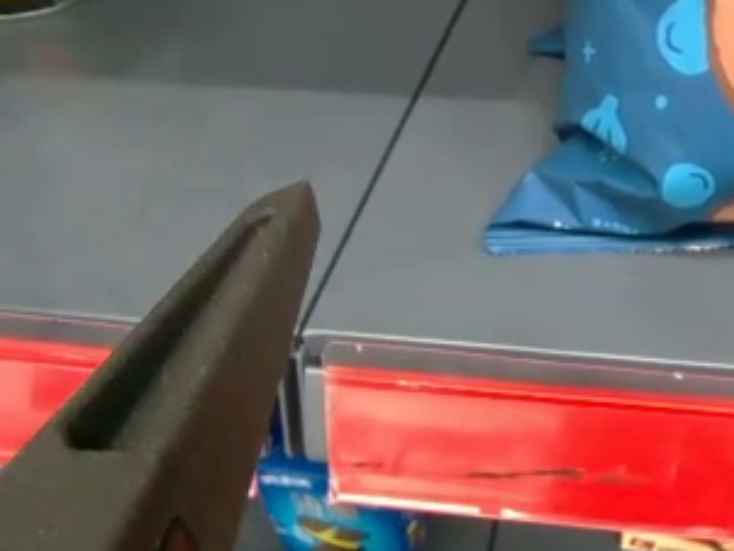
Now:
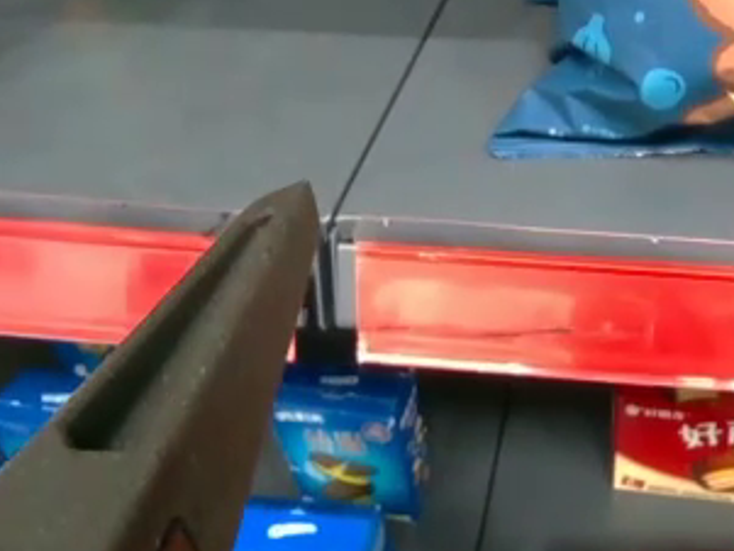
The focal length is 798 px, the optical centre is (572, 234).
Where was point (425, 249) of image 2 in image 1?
[406, 377]
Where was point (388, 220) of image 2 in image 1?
[363, 345]
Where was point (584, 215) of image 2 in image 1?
[593, 334]
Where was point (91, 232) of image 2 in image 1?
[18, 348]
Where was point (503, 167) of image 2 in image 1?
[499, 266]
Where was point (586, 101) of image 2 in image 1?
[597, 193]
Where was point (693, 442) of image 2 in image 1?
hidden
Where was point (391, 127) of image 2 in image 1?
[372, 214]
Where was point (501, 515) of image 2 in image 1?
out of view
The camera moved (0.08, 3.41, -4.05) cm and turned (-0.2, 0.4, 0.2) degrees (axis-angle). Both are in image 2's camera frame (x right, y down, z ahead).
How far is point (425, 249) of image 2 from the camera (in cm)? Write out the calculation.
Match in image 1: (406, 377)
Lens distortion: small
Without the rotation = (406, 377) rotated by (0.2, -0.4, -0.2) degrees = (401, 375)
Disparity in y = 375 - 249 = 126 px
Pixels from centre = 375 - 234 = 141 px
Depth = (focal length * move down - pixels from centre * move ahead) / disparity = (798 * 3.41 - 141 * (-4.05)) / 126 = (2721.18 - (-571.05)) / 126 = 3292.23 / 126 = 26.1 cm
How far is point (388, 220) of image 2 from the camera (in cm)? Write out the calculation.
Match in image 1: (363, 345)
Lens distortion: small
Without the rotation = (363, 345) rotated by (0.2, -0.4, -0.2) degrees = (358, 343)
Disparity in y = 343 - 220 = 123 px
Pixels from centre = 343 - 234 = 109 px
Depth = (focal length * move down - pixels from centre * move ahead) / disparity = (798 * 3.41 - 109 * (-4.05)) / 123 = (2721.18 - (-441.45)) / 123 = 3162.63 / 123 = 25.7 cm
